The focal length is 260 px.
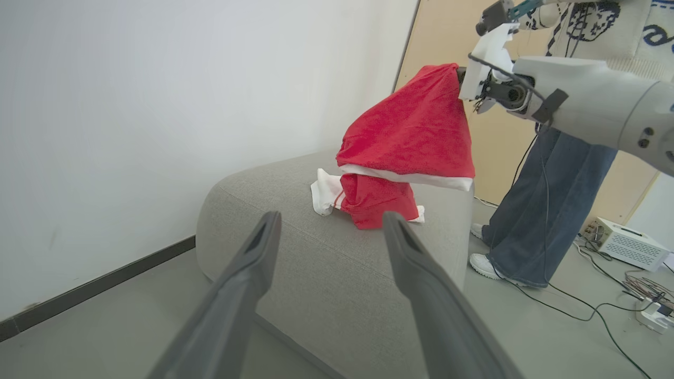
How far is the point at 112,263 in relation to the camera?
59.9 centimetres

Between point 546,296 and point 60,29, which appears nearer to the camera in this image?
point 60,29

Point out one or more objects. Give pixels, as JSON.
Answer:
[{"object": "white box", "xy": [627, 245]}]

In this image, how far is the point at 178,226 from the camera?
2.385ft

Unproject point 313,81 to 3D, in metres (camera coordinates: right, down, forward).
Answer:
(-0.091, -0.401, 1.024)

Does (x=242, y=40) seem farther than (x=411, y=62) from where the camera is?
No

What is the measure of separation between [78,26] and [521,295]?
1.46m

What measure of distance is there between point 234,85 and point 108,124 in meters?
0.32

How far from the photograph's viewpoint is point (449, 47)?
4.783 feet

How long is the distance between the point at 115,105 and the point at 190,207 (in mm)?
328

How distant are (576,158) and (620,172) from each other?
0.94 metres

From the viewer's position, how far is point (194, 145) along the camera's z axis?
682mm

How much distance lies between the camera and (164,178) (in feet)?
2.11

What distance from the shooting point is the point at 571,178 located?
81.6 cm

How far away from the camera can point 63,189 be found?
1.542ft

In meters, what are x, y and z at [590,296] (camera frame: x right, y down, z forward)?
(1.082, 0.486, 1.044)

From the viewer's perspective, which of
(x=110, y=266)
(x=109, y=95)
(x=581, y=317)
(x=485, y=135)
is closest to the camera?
(x=109, y=95)

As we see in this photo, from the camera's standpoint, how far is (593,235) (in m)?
1.48
